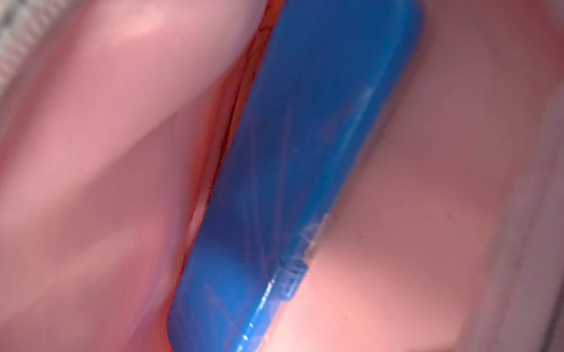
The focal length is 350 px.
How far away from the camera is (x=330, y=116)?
0.131m

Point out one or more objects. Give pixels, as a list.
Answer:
- blue plastic case (297, 171)

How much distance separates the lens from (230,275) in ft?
0.478

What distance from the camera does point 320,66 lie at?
0.443 ft

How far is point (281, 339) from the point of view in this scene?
0.449 ft

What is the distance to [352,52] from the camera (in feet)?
0.420

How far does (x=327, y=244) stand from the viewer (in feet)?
0.435

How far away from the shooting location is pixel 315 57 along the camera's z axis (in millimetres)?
137

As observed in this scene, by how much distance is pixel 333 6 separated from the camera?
0.438ft
